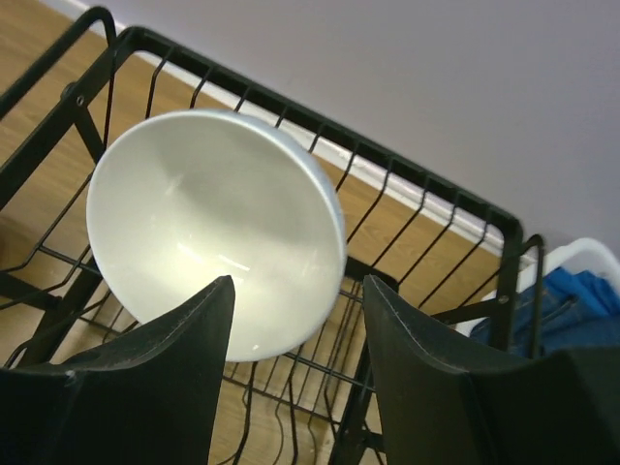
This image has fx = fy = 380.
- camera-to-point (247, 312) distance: 7.9 inches
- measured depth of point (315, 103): 19.1 inches
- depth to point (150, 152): 6.5 inches
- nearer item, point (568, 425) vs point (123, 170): point (568, 425)
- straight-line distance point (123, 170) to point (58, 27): 18.0 inches
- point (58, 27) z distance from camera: 18.8 inches
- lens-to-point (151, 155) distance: 6.6 inches
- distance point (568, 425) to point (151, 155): 6.7 inches
